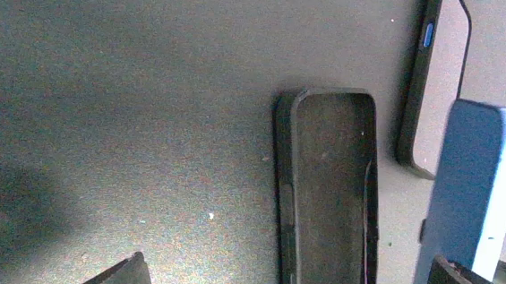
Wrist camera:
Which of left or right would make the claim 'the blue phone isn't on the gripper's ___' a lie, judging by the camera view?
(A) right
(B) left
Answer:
(A) right
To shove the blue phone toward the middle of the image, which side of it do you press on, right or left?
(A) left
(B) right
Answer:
(B) right
